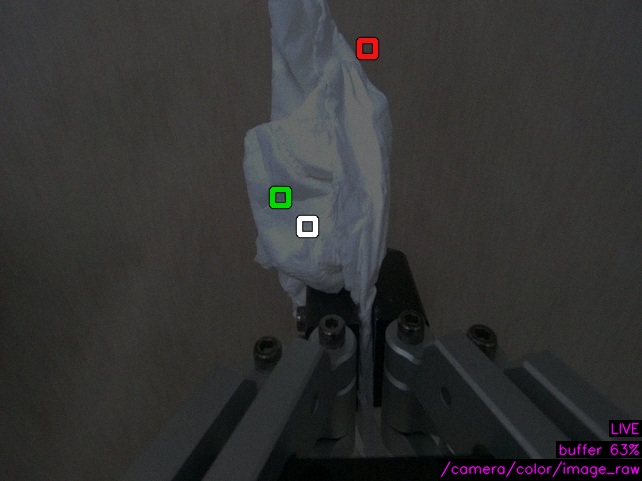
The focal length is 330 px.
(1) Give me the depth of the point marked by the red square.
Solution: 0.296 meters
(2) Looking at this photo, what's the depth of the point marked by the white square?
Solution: 0.127 meters
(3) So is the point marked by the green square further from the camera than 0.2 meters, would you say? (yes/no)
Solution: no
